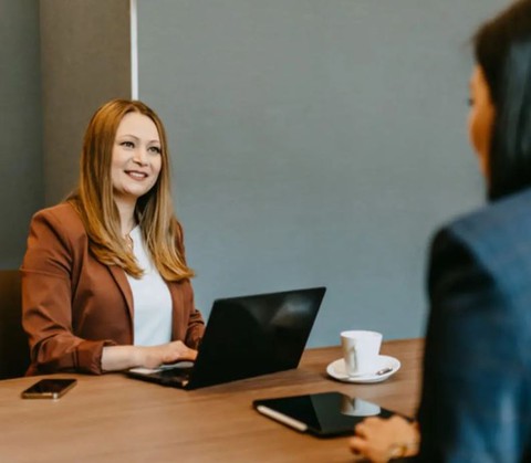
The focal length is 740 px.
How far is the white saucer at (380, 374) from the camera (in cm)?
154.7
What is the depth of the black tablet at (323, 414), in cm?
123.9
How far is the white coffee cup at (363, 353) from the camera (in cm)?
152.2
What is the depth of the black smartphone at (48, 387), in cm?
138.5
